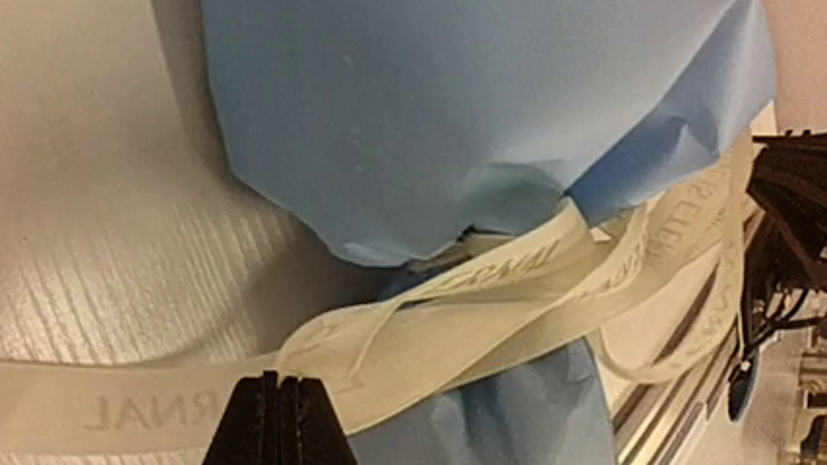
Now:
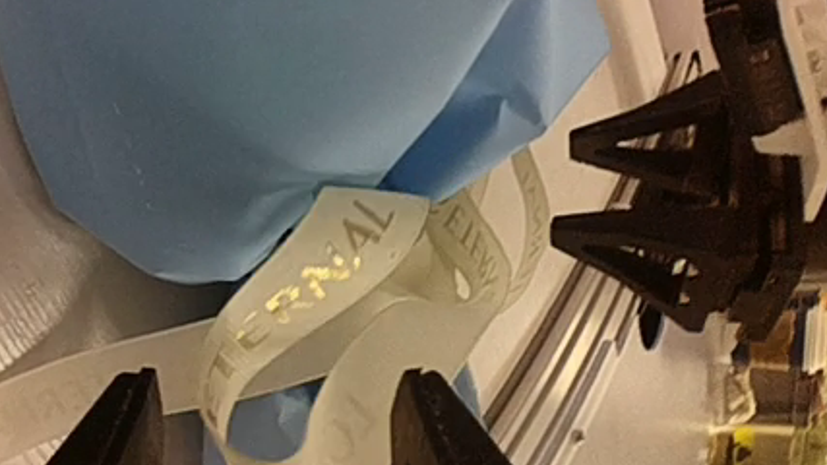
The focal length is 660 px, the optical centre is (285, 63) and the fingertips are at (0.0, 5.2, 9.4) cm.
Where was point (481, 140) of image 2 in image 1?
[658, 163]
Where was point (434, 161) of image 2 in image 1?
[612, 179]
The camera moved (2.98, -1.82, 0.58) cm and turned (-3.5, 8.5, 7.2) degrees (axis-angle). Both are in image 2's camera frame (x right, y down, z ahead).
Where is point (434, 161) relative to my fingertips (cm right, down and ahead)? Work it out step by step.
Match in image 1: (612, 179)
Lens distortion: too large to triangulate
Depth by eye ~ 16.5 cm
Right of the camera = (x - centre x) * depth / focal length = (434 - 285) * 16.5 / 660 = 3.7 cm
Down from the camera = (y - centre y) * depth / focal length = (161 - 63) * 16.5 / 660 = 2.5 cm
From the fingertips = (right, down, depth) - fingertips = (3.7, 2.5, 16.5) - (0.0, 5.2, 9.4) = (3.7, -2.7, 7.1) cm
If I closed now, would that point be between the fingertips? no
